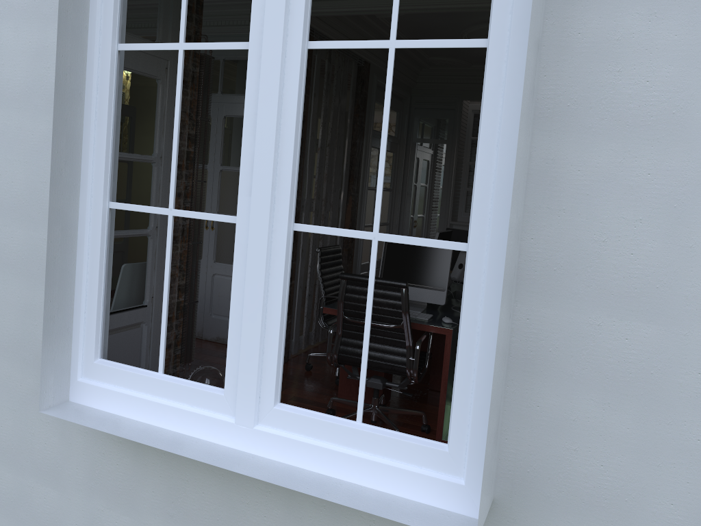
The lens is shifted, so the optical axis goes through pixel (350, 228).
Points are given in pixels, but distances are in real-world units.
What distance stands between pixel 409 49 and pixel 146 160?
144 inches

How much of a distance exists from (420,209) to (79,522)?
6718 mm

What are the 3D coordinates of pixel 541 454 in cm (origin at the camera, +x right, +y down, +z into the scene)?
(53, 63, 169)

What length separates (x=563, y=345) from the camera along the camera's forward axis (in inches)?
65.2

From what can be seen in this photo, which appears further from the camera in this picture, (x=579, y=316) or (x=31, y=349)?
(x=31, y=349)

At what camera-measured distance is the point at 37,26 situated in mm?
2374

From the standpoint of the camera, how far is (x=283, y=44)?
5.93 ft

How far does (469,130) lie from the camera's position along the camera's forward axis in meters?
7.54

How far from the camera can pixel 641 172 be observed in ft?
5.14

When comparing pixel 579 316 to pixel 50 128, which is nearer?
pixel 579 316

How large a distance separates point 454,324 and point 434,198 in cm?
531

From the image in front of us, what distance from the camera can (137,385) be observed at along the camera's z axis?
208cm

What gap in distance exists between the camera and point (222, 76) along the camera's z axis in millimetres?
5454

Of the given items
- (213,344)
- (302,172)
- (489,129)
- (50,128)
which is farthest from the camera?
(213,344)

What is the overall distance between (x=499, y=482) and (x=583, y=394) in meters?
0.36

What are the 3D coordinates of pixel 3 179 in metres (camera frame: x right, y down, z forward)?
(-1.42, -0.20, 2.48)

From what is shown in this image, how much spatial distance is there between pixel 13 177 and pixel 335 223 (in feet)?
12.0

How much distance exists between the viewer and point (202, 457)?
184 centimetres

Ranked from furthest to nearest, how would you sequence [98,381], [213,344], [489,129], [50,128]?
[213,344]
[50,128]
[98,381]
[489,129]

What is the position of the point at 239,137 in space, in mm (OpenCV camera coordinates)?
(-987, -819, 5412)

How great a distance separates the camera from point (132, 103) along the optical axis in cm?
336

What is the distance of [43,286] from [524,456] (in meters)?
1.89

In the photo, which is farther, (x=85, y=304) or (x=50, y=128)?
(x=50, y=128)
